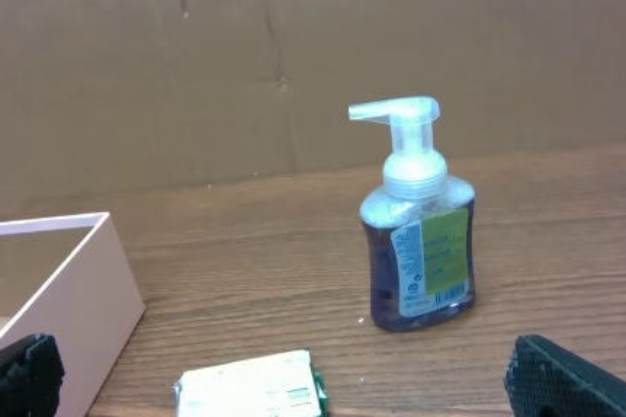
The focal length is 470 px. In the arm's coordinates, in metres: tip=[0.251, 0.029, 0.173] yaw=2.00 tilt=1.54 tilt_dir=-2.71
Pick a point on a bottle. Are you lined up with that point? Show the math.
Bottle: pixel (419, 209)
Spot straight below the gripper: below the image
Offset right in the image ≈ 0.077 m
Offset up in the image ≈ 0.204 m
Image right, in the arm's axes = (cos(yaw), sin(yaw)) = (cos(2.00), sin(2.00)) = (-0.416, 0.909)
Image up, in the arm's axes = (-sin(yaw), cos(yaw)) = (-0.909, -0.416)
Move = offset right × image right + offset up × image up = 0.077 × (-0.416, 0.909) + 0.204 × (-0.909, -0.416) = (-0.217, -0.015) m
Target = tip + move = (0.251, 0.029) + (-0.217, -0.015) = (0.034, 0.014) m
Length of the move = √((-0.217)² + (-0.015)²) = 0.218 m
Lined up (within 0.02 m)? 0.218 ≥ 0.02, so no
